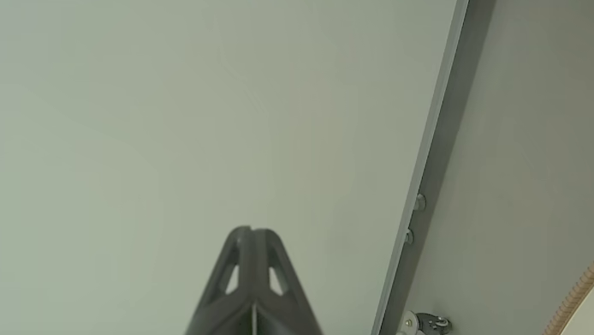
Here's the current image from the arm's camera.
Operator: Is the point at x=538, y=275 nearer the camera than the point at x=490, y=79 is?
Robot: Yes
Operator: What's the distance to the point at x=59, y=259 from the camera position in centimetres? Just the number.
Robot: 71.5
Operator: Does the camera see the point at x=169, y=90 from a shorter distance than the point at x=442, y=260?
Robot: Yes
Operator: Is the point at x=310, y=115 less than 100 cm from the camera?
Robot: Yes
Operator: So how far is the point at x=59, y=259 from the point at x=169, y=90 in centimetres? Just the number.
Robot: 38.0
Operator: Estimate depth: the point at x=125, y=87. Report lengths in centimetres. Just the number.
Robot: 63.5
